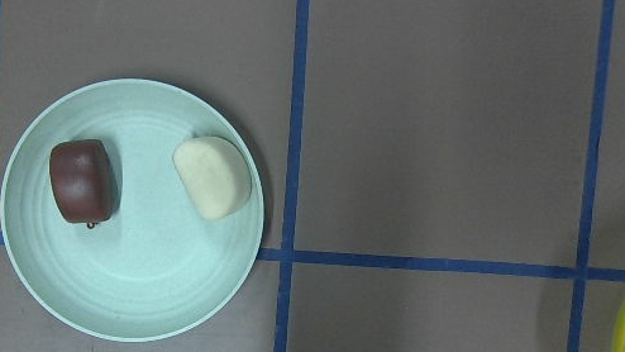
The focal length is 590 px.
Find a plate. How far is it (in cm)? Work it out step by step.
Position in the image: (142, 276)
Edge pixels: (116, 80), (148, 340)
Size in pixels = √((148 - 116)² + (340 - 80)²) = 262 px
Real size ≈ 20.1 cm
Distance = focal length · real size / size in pixels = 590 · 20.1 / 262 = 45.3 cm
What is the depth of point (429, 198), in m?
0.477
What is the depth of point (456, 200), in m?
0.478
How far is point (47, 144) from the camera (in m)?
0.457
